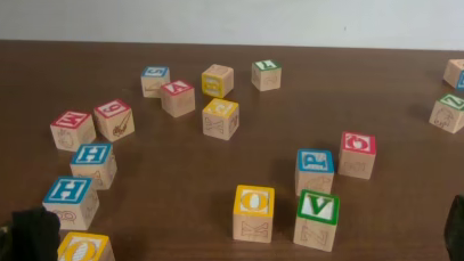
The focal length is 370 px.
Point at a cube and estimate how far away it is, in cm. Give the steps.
Pixel: (317, 213)
Edges: (311, 247), (322, 193)
Size in pixels = sqrt((322 - 311)^2 + (247 - 193)^2) = 55 px
Physical size ≈ 4.1 cm
Distance from the camera = focal length * physical size / size in pixels = 370 * 4.1 / 55 = 27.6 cm
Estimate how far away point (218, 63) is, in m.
0.566
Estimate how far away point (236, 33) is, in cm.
61.9
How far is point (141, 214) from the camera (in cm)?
31.2
